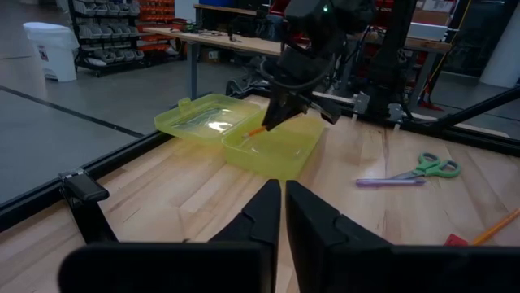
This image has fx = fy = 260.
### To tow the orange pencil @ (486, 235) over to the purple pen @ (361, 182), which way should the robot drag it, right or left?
Left.

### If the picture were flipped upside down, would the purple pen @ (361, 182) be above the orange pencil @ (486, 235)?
No.

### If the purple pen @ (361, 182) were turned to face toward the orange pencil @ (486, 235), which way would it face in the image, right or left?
Right.

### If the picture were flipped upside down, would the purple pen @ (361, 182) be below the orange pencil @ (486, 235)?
Yes.

